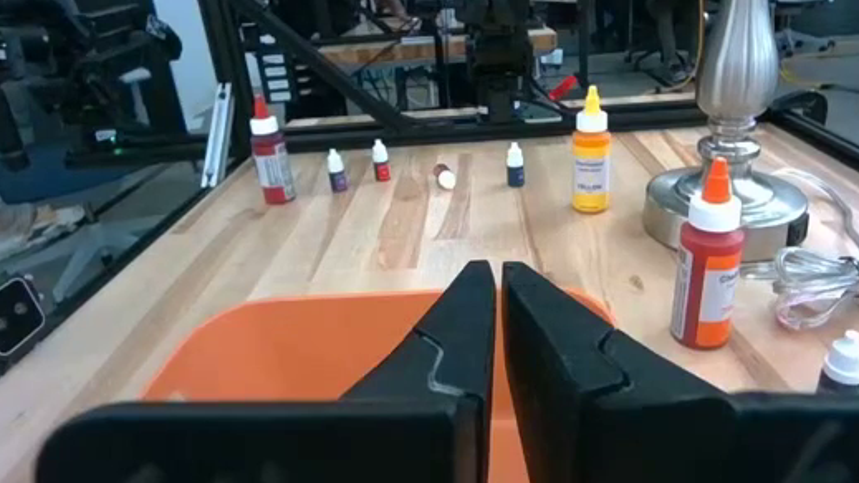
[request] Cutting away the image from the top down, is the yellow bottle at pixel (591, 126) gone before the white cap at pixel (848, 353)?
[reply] yes
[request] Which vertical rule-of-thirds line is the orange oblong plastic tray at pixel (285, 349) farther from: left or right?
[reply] right
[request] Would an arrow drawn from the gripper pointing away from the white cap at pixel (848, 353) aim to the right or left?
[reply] left
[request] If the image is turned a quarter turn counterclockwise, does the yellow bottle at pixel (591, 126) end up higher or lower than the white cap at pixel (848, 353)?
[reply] lower
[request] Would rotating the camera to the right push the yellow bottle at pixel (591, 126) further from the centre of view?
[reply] no
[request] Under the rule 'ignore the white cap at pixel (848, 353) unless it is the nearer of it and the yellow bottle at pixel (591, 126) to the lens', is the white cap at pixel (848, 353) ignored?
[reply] no
